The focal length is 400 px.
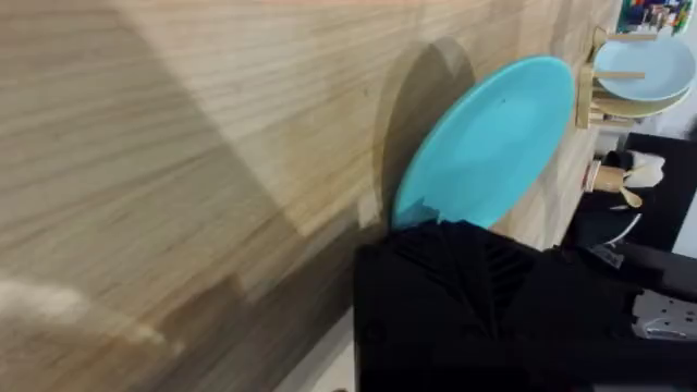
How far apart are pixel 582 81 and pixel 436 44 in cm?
46.4

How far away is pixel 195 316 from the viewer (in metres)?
0.11

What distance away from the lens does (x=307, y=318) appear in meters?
0.15

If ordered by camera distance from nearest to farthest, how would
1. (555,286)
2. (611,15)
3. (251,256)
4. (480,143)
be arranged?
(251,256) → (555,286) → (480,143) → (611,15)

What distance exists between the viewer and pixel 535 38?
0.31 m

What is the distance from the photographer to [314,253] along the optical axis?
0.476 feet

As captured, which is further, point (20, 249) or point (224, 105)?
point (224, 105)

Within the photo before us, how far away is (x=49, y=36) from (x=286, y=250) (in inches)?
3.33

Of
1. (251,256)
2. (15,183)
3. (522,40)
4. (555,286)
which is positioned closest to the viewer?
(15,183)

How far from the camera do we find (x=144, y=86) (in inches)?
3.24

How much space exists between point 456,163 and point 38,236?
0.16 m

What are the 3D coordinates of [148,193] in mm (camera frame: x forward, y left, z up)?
(89, 44, 2)

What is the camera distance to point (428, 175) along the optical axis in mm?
181

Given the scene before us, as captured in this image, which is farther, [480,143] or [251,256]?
[480,143]

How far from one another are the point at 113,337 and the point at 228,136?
0.05 m

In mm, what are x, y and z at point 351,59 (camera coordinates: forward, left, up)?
(135, -2, 48)

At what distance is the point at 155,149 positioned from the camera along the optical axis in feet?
0.29

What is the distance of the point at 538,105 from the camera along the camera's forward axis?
0.19 meters

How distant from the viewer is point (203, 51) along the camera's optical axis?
0.09m

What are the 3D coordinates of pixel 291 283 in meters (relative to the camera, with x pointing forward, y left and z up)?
(0.138, 0.019, -0.029)

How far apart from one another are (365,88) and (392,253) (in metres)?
0.07

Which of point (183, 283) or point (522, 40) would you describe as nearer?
point (183, 283)
